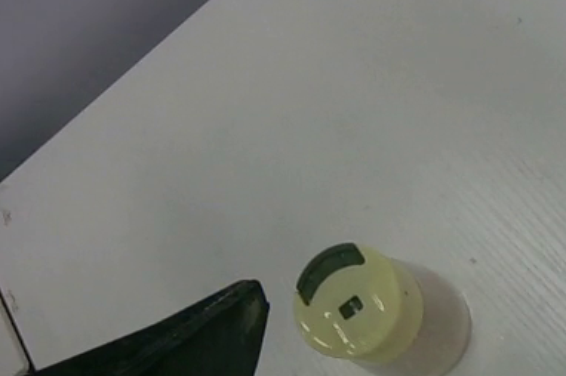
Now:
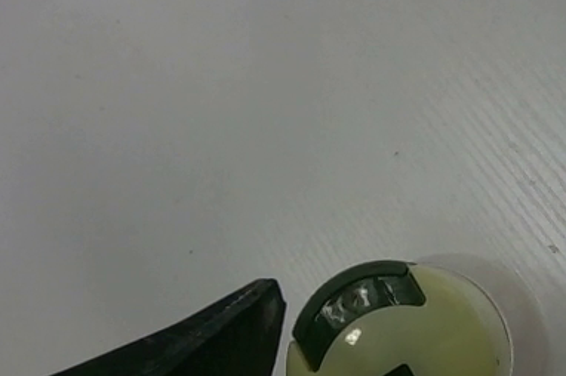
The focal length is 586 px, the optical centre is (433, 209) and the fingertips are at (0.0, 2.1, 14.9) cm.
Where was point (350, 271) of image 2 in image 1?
[326, 251]
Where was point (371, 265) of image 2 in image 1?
[338, 246]
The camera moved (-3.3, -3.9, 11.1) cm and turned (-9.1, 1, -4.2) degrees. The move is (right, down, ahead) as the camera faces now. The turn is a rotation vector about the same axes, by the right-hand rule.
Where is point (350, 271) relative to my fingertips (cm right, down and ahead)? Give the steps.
In image 1: (326, 251)
Lens distortion: small
Without the rotation = (326, 251) rotated by (9.1, -1, 4.2) degrees = (316, 149)
Parallax in y = 149 − 271 = -122 px
Pixels from centre = 149 − 209 = -60 px
Depth = (focal length × move down − pixels from centre × move ahead) ÷ parallax = (586 × (-3.9) − (-60) × 11.1) ÷ (-122) = (-2285.4 − (-666)) ÷ (-122) = -1619.4 ÷ (-122) = 13.3 cm
Right of the camera = (x − centre x) × depth ÷ focal length = (350 − 433) × 13.3 ÷ 586 = -1.9 cm
Down from the camera = (y − centre y) × depth ÷ focal length = (271 − 209) × 13.3 ÷ 586 = 1.4 cm
Offset = (right, down, depth) − fingertips = (-1.9, 1.4, 13.3) − (0.0, 2.1, 14.9) = (-1.9, -0.7, -1.6) cm
Between the fingers? maybe
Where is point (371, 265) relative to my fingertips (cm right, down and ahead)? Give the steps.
In image 1: (338, 246)
Lens distortion: small
Without the rotation = (338, 246) rotated by (9.1, -1, 4.2) degrees = (328, 145)
Parallax in y = 145 − 265 = -120 px
Pixels from centre = 145 − 209 = -64 px
Depth = (focal length × move down − pixels from centre × move ahead) ÷ parallax = (586 × (-3.9) − (-64) × 11.1) ÷ (-120) = (-2285.4 − (-710.4)) ÷ (-120) = -1575 ÷ (-120) = 13.1 cm
Right of the camera = (x − centre x) × depth ÷ focal length = (371 − 433) × 13.1 ÷ 586 = -1.4 cm
Down from the camera = (y − centre y) × depth ÷ focal length = (265 − 209) × 13.1 ÷ 586 = 1.3 cm
Offset = (right, down, depth) − fingertips = (-1.4, 1.3, 13.1) − (0.0, 2.1, 14.9) = (-1.4, -0.8, -1.8) cm
Between the fingers? no
